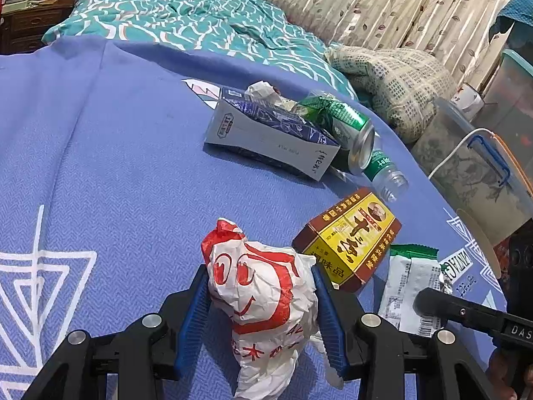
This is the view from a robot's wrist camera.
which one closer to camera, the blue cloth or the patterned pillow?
It looks like the blue cloth is nearer.
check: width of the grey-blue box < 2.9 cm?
No.
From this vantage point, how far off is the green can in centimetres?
Close to 24 cm.
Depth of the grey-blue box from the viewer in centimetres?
Depth: 22 cm.
